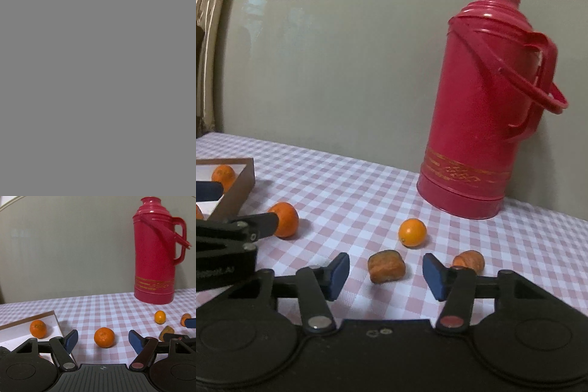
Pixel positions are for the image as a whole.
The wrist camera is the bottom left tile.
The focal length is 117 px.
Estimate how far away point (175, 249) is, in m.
0.278
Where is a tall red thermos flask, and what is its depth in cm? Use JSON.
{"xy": [155, 258], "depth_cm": 29.9}
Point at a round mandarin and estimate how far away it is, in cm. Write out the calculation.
Location: (104, 337)
Edge pixels: (93, 337), (115, 338)
Size in pixels = sqrt((115 - 93)**2 + (338 - 337)**2) = 22 px
Real size ~ 3.9 cm
Depth = focal length * real size / size in pixels = 117 * 3.9 / 22 = 20.7 cm
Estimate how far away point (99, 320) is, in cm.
29.9
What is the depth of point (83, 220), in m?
0.359
